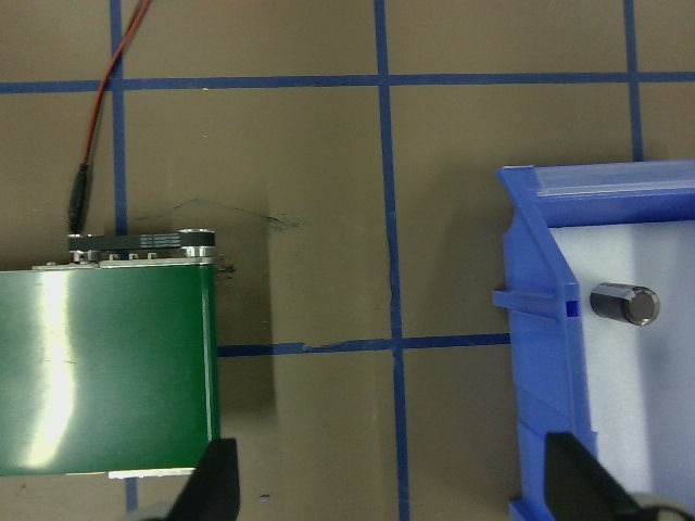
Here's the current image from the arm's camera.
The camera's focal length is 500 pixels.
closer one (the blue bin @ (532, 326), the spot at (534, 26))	the blue bin @ (532, 326)
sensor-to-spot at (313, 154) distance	45.3 cm
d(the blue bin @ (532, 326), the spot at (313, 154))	23.8 cm
